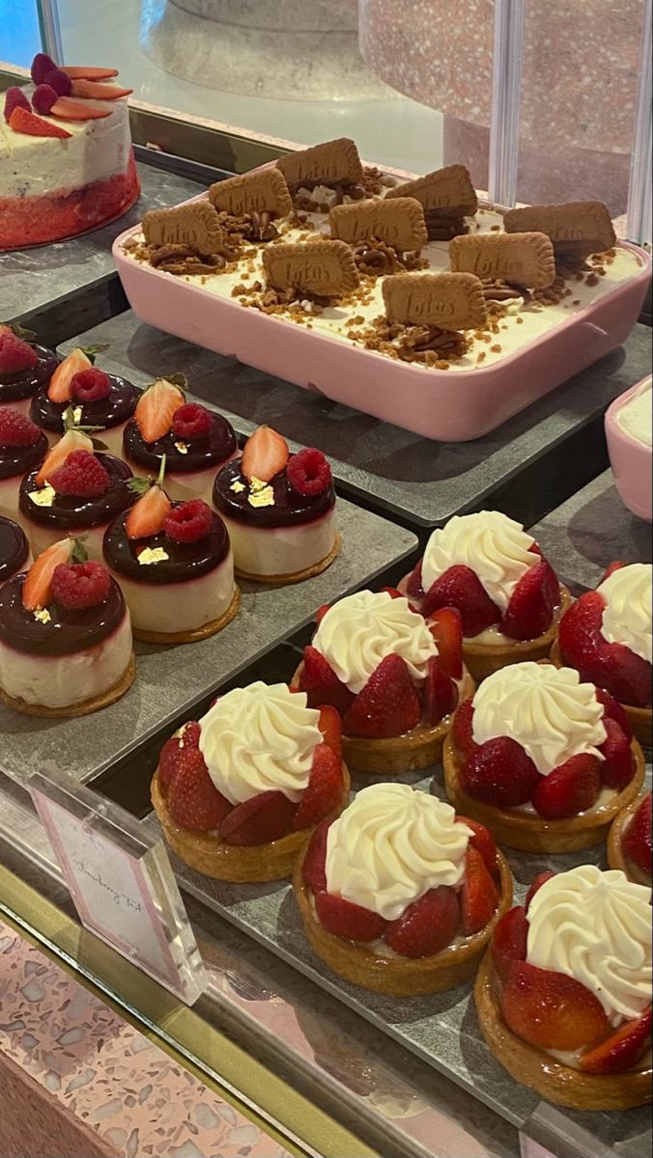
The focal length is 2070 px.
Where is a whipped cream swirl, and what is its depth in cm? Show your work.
Position in the image: (394, 847)
Opposite edges: (326, 873), (463, 823)
Size in the image = √((463 − 326)² + (873 − 823)²) = 146 px
Physical size ≈ 5.6 cm
Depth = focal length × physical size ÷ size in the image = 2070 × 5.6 ÷ 146 = 79.4 cm
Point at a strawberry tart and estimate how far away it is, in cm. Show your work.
Position in the image: (400, 891)
Opposite edges: (310, 840), (486, 942)
Size in the image = √((486 − 310)² + (942 − 840)²) = 203 px
Physical size ≈ 7.8 cm
Depth = focal length × physical size ÷ size in the image = 2070 × 7.8 ÷ 203 = 79.5 cm
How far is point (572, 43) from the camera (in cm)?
99.8
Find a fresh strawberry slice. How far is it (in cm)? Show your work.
Position in the image: (551, 1008)
Opposite edges: (503, 984), (605, 1035)
Size in the image = √((605 − 503)² + (1035 − 984)²) = 114 px
Physical size ≈ 4.1 cm
Depth = focal length × physical size ÷ size in the image = 2070 × 4.1 ÷ 114 = 74.4 cm
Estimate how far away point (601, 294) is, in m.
1.056
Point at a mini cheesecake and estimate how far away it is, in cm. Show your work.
Position in the image: (278, 510)
Opposite edges: (260, 427), (295, 581)
Size in the image = √((295 − 260)² + (581 − 427)²) = 158 px
Physical size ≈ 7.8 cm
Depth = focal length × physical size ÷ size in the image = 2070 × 7.8 ÷ 158 = 102.2 cm
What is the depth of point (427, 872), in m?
0.782
